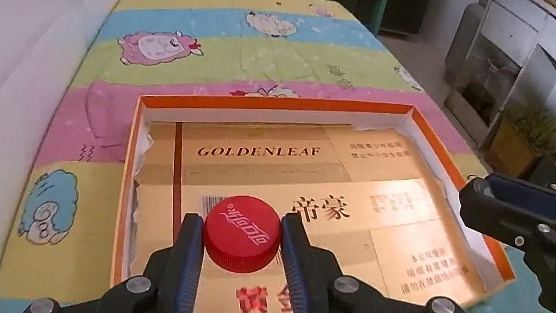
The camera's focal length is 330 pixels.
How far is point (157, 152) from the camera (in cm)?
27.8
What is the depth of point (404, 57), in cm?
179.4
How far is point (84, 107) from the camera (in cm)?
32.2
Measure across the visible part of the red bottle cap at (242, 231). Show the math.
Real span ~ 3.1 cm
Endpoints: (242, 195), (242, 273)
Span in the image = 273 - 195 = 78 px
